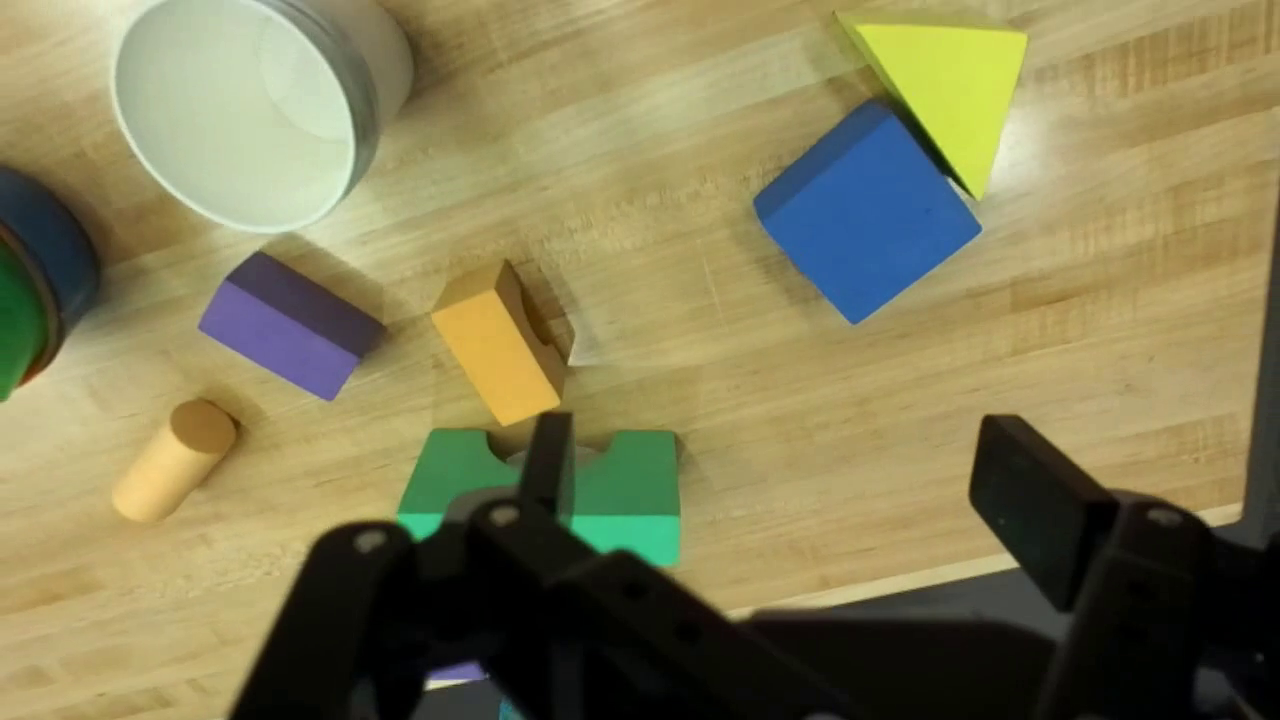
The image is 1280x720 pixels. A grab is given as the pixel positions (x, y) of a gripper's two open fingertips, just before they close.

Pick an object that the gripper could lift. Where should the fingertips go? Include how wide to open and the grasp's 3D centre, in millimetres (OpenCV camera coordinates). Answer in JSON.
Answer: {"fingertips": [[139, 425], [228, 476]], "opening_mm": 58, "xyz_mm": [-284, 56, 457]}

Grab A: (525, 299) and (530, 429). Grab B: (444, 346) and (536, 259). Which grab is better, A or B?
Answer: B

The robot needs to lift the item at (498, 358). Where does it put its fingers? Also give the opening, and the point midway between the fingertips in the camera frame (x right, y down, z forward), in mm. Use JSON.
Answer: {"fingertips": [[427, 337], [573, 303]], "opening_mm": 86, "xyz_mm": [-78, -23, 404]}

